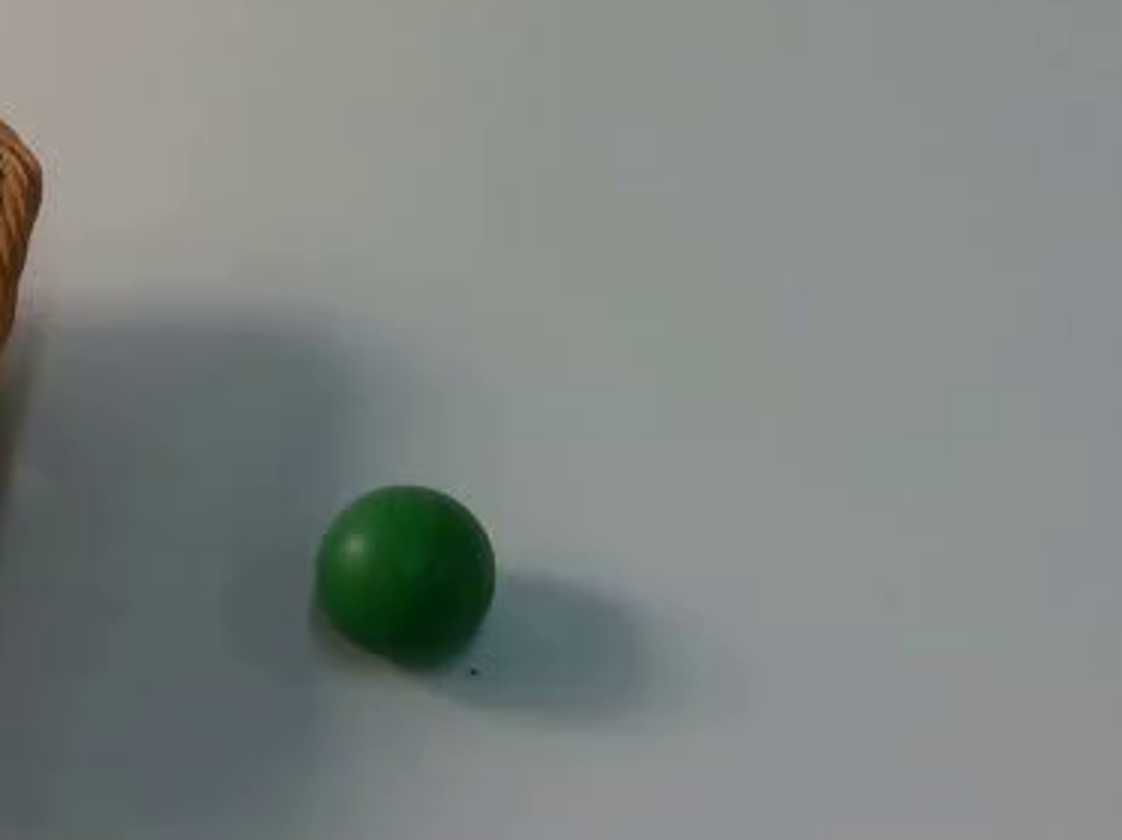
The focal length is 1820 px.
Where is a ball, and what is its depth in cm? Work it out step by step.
Pixel: (406, 571)
Endpoints: (325, 532), (486, 612)
Span in the image = √((486 − 325)² + (612 − 532)²) = 180 px
Real span ≈ 4.3 cm
Distance = focal length × real span / span in the image = 1820 × 4.3 / 180 = 43.5 cm
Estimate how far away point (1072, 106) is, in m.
0.60
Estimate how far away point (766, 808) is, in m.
0.43
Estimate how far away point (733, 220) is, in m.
0.57
